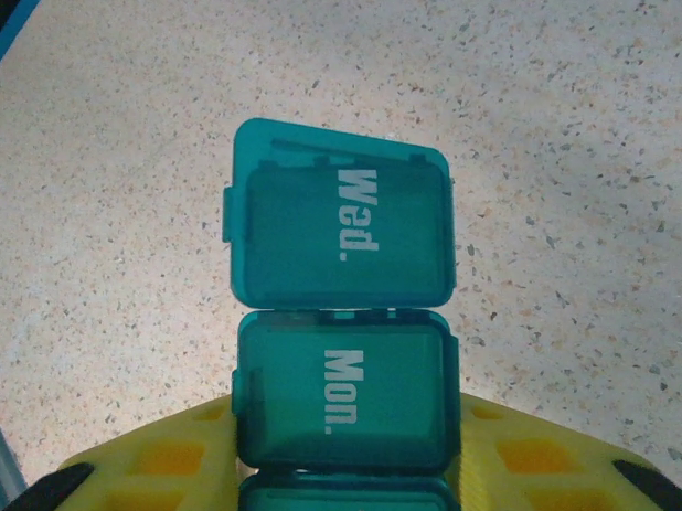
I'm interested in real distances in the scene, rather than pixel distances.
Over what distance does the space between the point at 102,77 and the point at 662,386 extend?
1.370 feet

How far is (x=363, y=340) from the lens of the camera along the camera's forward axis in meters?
0.08

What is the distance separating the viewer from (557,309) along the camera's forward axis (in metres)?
0.17

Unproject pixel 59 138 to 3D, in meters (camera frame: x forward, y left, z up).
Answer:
(0.357, 0.234, 0.097)

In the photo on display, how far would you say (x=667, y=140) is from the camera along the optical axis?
0.16 m

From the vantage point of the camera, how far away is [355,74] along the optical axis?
0.24 metres

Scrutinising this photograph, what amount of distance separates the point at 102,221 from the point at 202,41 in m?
0.15

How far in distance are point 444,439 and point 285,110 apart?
8.72 inches

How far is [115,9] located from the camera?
1.236 feet

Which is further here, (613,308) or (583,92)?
(583,92)

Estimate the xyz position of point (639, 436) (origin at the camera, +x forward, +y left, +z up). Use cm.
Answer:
(14.4, -10.1, -6.1)

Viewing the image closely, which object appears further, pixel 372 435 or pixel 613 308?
pixel 613 308

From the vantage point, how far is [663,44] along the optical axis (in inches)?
6.86

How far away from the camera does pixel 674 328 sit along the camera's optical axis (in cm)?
14.7

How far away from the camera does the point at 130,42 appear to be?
13.81 inches

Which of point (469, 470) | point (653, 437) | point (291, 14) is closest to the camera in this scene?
point (469, 470)

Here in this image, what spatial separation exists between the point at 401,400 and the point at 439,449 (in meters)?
0.01

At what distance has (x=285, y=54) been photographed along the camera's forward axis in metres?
0.27

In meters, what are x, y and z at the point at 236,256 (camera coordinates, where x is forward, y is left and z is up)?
(0.081, 0.019, 0.000)

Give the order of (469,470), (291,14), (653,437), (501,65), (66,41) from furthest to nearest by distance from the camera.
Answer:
(66,41) → (291,14) → (501,65) → (653,437) → (469,470)

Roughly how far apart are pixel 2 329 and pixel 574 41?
1.323 ft

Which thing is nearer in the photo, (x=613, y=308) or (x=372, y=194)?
(x=372, y=194)

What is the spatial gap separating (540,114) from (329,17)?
0.14 meters
